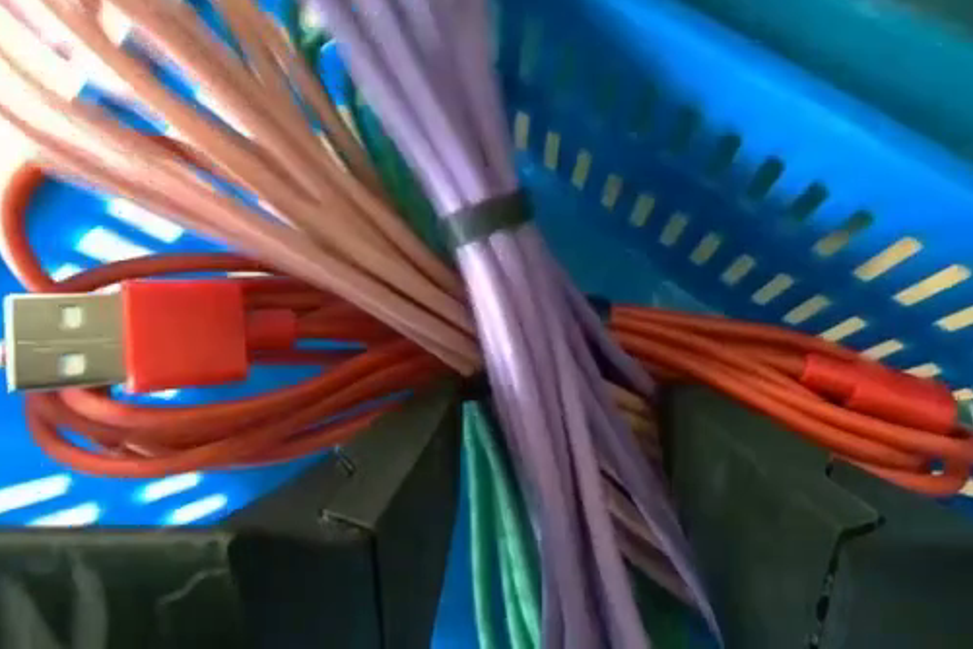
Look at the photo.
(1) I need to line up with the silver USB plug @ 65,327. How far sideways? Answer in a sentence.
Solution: Measured left/right from the fingertips, the silver USB plug @ 65,327 sits 7.1 cm left.
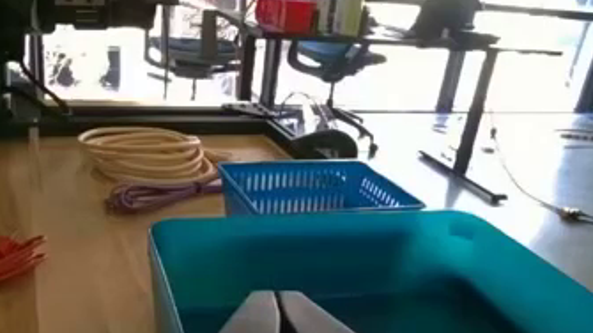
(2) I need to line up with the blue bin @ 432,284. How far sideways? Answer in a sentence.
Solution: Measured left/right from the fingertips, the blue bin @ 432,284 sits 13.7 cm right.
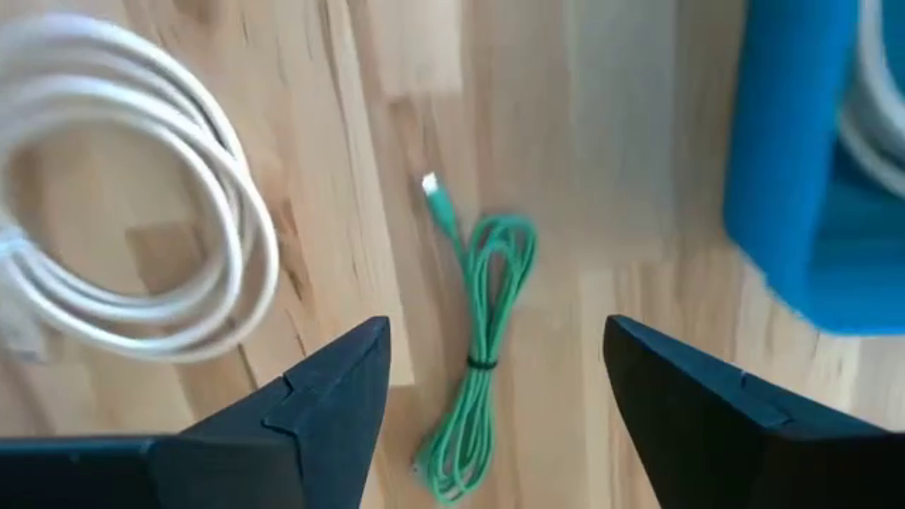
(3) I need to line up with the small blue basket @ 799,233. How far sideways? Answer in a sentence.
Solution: Measured left/right from the fingertips, the small blue basket @ 799,233 sits 9.7 cm right.
